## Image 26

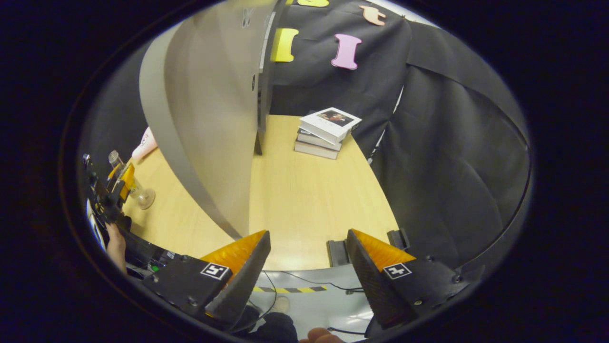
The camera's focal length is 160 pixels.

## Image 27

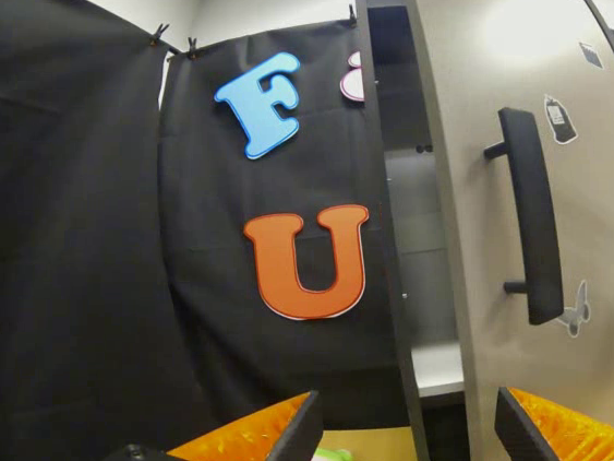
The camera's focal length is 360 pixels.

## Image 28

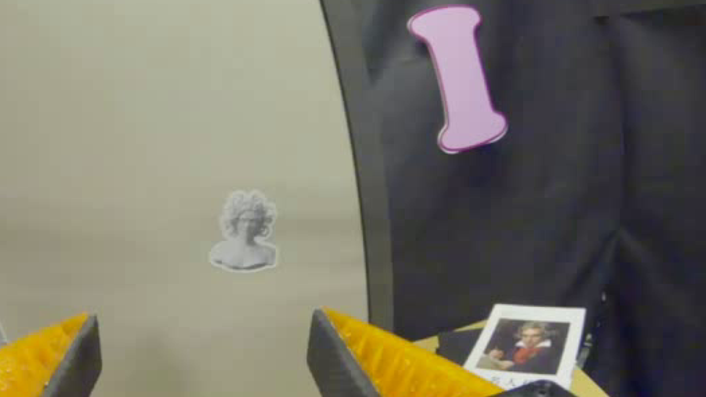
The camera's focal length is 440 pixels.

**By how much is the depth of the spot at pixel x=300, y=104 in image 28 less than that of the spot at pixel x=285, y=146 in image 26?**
35.2 centimeters

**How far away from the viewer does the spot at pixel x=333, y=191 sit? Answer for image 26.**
about 46.6 centimeters

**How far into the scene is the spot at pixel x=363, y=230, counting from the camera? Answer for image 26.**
about 38.5 centimeters

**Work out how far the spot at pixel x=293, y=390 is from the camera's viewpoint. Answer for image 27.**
about 79.4 centimeters

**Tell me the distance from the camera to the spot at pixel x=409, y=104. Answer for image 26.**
about 72.5 centimeters

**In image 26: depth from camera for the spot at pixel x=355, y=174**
about 52.9 centimeters

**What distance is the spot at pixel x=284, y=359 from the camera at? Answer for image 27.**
about 80.3 centimeters

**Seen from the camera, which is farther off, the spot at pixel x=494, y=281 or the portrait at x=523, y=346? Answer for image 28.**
the spot at pixel x=494, y=281

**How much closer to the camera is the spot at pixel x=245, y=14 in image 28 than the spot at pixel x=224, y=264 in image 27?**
66.7 centimeters

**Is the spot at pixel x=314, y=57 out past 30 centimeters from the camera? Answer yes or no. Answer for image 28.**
no

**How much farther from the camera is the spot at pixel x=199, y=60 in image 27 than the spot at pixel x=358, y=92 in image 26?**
21.5 centimeters

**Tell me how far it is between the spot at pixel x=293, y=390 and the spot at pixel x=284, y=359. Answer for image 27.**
about 9.5 centimeters

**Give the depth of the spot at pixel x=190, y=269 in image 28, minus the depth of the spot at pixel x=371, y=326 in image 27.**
-55.2 centimeters

